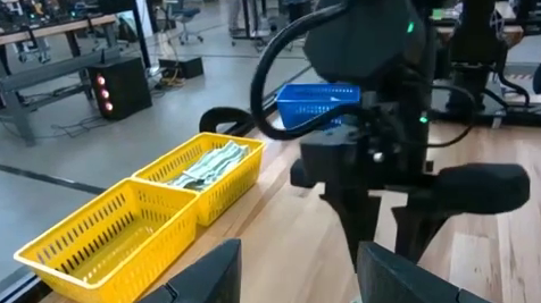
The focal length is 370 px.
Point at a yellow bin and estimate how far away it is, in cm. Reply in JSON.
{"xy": [102, 254], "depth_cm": 41.5}
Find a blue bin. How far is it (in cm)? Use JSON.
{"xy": [297, 109], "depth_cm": 67.3}
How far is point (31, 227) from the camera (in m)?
2.03
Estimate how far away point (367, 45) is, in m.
0.21
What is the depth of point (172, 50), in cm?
500.2
